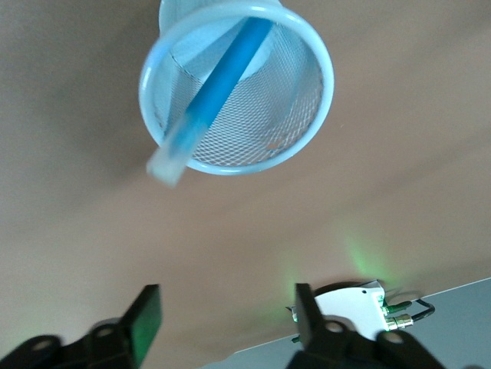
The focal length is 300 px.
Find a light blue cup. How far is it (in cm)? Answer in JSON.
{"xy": [275, 109], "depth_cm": 19.3}
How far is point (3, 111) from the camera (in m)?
0.224
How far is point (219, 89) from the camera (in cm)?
15.0
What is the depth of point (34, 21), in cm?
18.5
